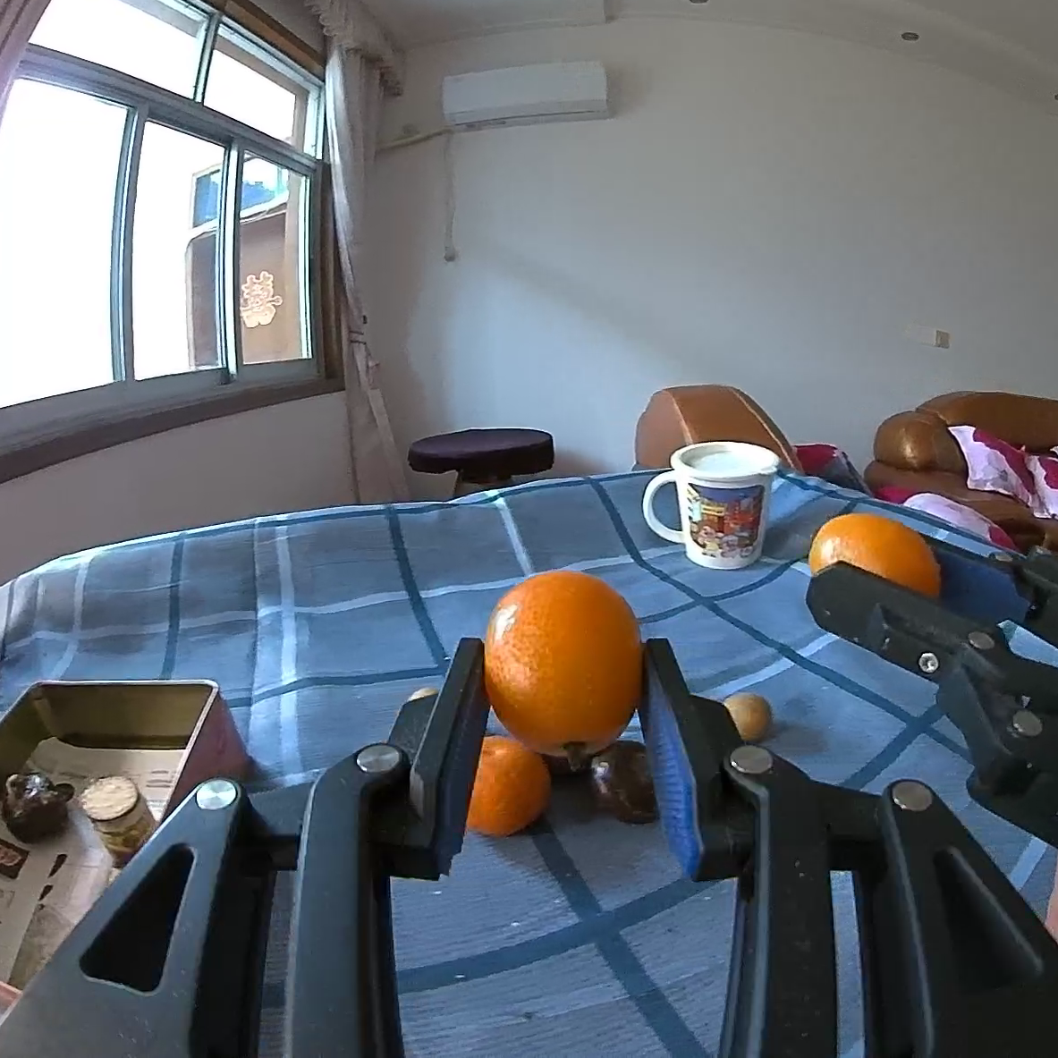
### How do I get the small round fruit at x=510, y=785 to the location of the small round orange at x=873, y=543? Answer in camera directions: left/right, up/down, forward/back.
right 4.1 in, then up 4.0 in, then back 2.9 in

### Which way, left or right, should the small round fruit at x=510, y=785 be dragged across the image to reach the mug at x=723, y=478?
right

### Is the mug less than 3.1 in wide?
nope

